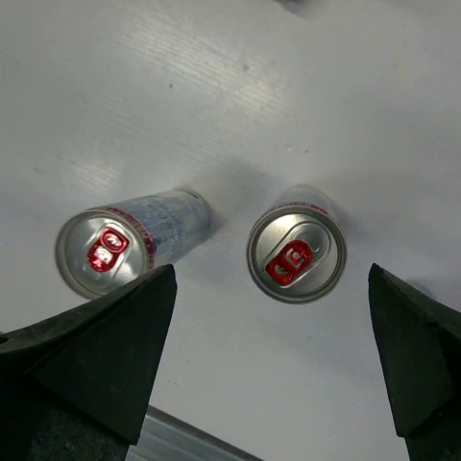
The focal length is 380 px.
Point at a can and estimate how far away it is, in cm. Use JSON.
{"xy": [296, 252], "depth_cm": 18.9}
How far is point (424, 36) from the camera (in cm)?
28.8
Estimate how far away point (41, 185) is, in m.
0.330
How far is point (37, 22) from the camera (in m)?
0.305
